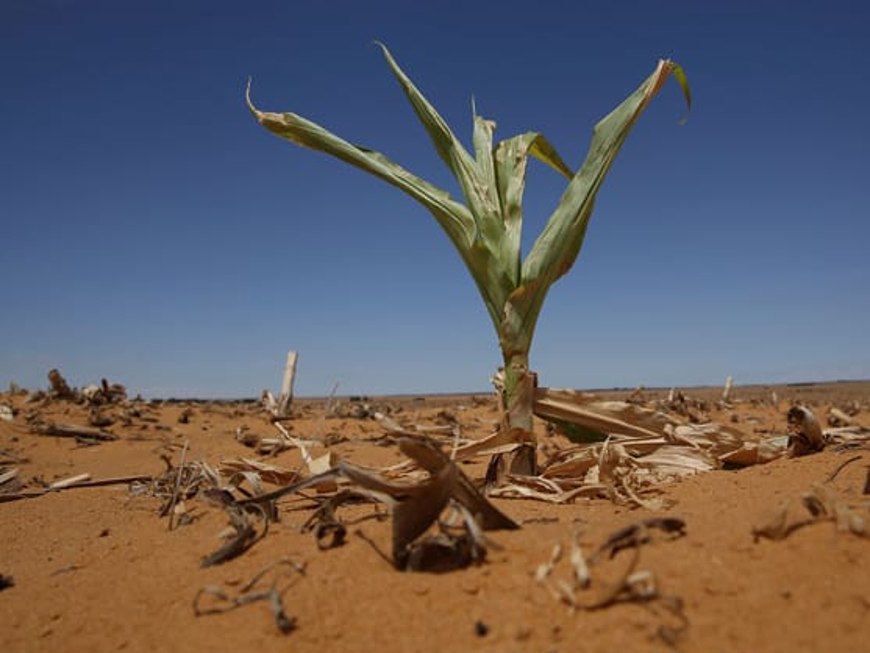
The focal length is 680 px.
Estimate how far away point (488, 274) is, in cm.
52.9
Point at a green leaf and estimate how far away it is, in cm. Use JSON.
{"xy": [580, 203], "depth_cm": 53.9}
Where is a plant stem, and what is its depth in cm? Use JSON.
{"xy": [520, 408], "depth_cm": 50.4}
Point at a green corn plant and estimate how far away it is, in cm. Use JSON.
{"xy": [495, 213], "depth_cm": 53.6}
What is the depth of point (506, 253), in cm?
52.8
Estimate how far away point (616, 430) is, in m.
0.554
